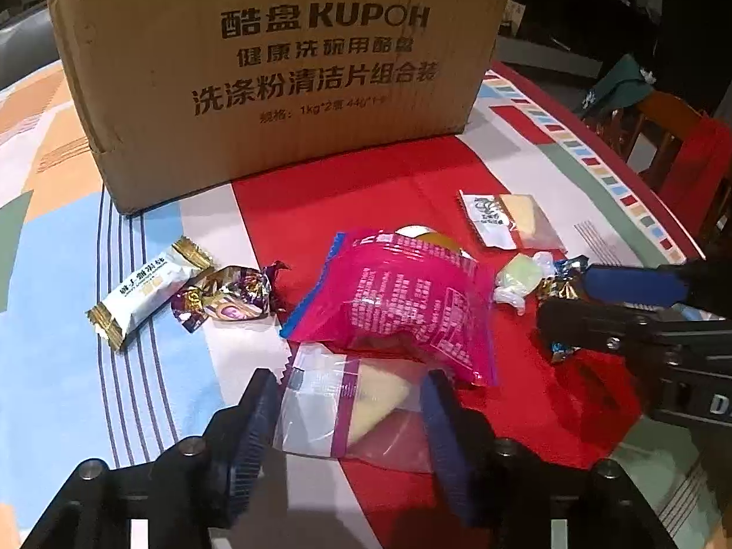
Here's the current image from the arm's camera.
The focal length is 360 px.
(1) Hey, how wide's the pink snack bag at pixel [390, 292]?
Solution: 1.7 inches.
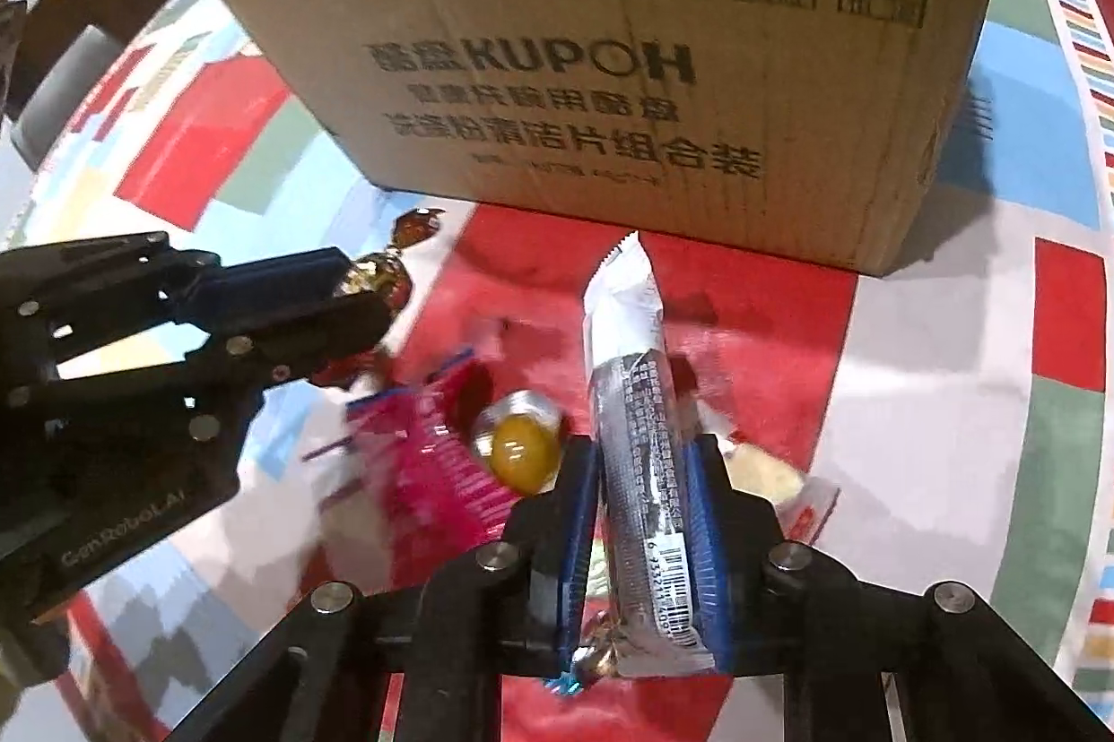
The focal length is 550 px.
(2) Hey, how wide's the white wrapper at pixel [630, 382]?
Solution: 0.7 inches.
